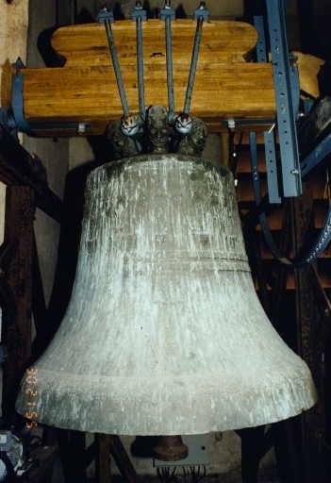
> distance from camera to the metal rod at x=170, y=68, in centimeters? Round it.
It's about 240 cm away.
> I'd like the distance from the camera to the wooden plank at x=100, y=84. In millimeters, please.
The depth is 2554 mm.
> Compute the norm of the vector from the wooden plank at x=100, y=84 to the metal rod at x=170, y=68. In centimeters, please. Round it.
34 cm
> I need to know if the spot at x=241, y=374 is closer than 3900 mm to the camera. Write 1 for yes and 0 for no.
1
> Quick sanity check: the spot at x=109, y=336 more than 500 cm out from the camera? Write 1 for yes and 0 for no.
0
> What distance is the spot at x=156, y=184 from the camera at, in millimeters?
Roughly 2212 mm.
